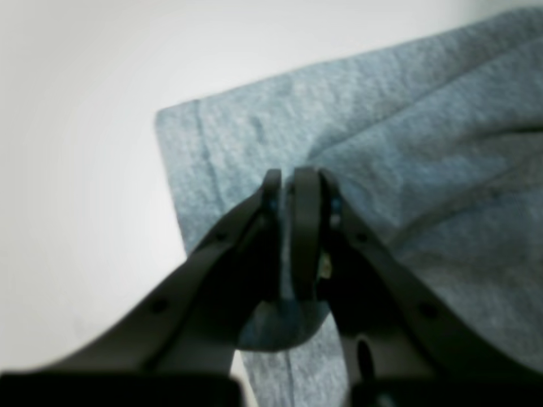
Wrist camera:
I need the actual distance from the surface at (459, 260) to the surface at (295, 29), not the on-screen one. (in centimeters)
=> 12.8 centimeters
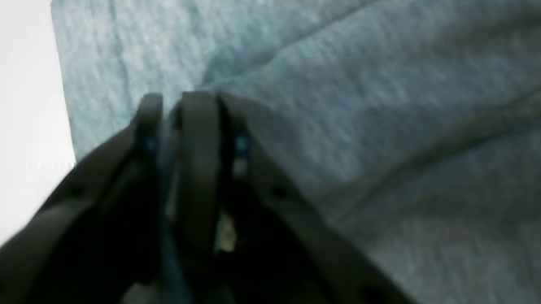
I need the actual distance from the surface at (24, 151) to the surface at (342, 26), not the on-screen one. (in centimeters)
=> 12.8 centimeters
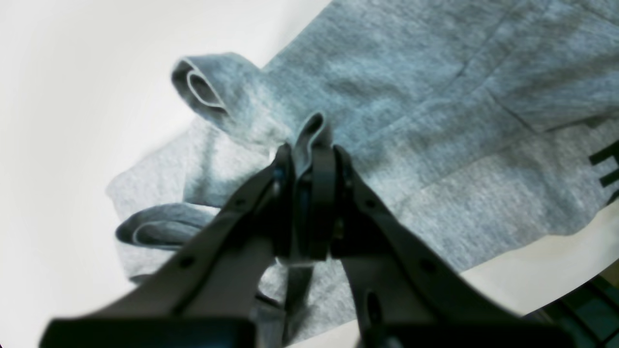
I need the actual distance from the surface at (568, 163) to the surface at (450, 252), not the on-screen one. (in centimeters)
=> 8.0 centimeters
